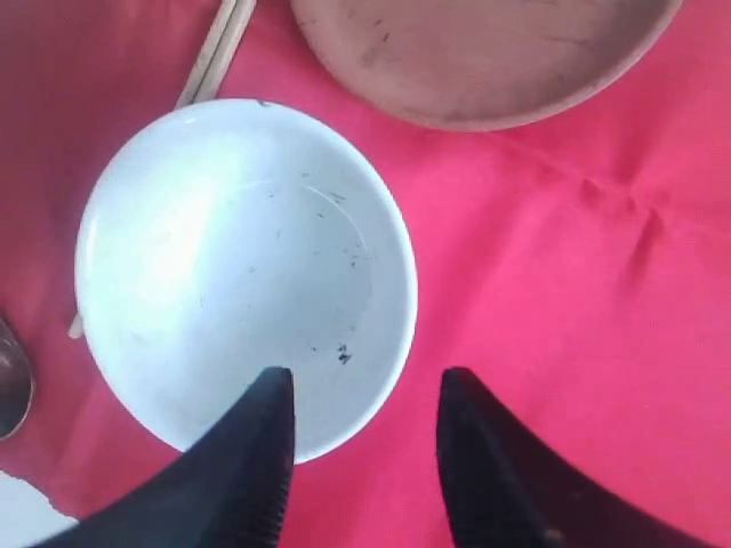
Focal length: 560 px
Prompt: I need the round brown plate seen at x=473, y=65 lined up with the gripper without moving the gripper. Should I move it left or right, as it appears in the image?
Response: left

Prompt: Which way — right or left — should the gripper move to line up with the red cloth seen at x=572, y=242?
Response: right

Prompt: To get to the round brown plate seen at x=473, y=65, what vertical direction in the photo does the red cloth seen at x=572, y=242 need to move in?
Response: up

